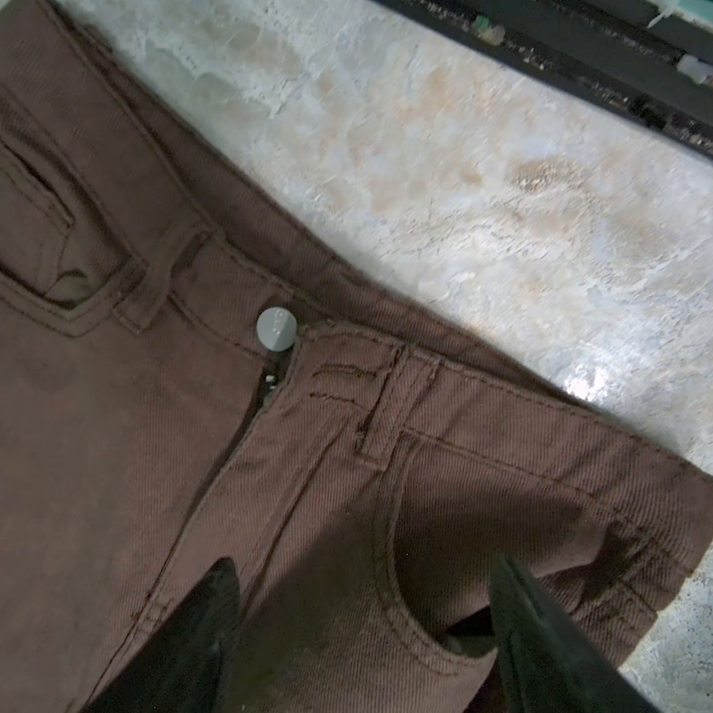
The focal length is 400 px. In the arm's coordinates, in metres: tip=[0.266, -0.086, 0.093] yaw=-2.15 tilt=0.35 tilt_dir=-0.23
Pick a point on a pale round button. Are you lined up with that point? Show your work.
Pale round button: at (274, 322)
Where the gripper would land: (381, 454)
Offset right in the image: about -0.044 m
Offset up in the image: about 0.051 m
Image right, in the arm's axes = (cos(yaw), sin(yaw)) = (cos(-2.15), sin(-2.15)) = (-0.547, -0.837)
Image up, in the arm's axes = (-sin(yaw), cos(yaw)) = (0.837, -0.547)
Move = offset right * image right + offset up * image up = -0.044 * (-0.547, -0.837) + 0.051 * (0.837, -0.547) = (0.067, 0.009) m
Target = tip + move = (0.266, -0.086) + (0.067, 0.009) = (0.333, -0.077) m
Length of the move = sqrt(0.067^2 + 0.009^2) = 0.068 m
Lined up (within 0.02 m)? 0.068 >= 0.02, so no
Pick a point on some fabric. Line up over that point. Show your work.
Fabric: at (40, 439)
Where the gripper would land: (381, 454)
Offset right in the image: about -0.158 m
Offset up in the image: about 0.001 m
Image right, in the arm's axes = (cos(yaw), sin(yaw)) = (cos(-2.15), sin(-2.15)) = (-0.547, -0.837)
Image up, in the arm's axes = (-sin(yaw), cos(yaw)) = (0.837, -0.547)
Move = offset right * image right + offset up * image up = -0.158 * (-0.547, -0.837) + 0.001 * (0.837, -0.547) = (0.087, 0.132) m
Target = tip + move = (0.266, -0.086) + (0.087, 0.132) = (0.353, 0.046) m
Length of the move = sqrt(0.087^2 + 0.132^2) = 0.158 m
Lined up to begin with (within 0.02 m)? 0.158 >= 0.02, so no
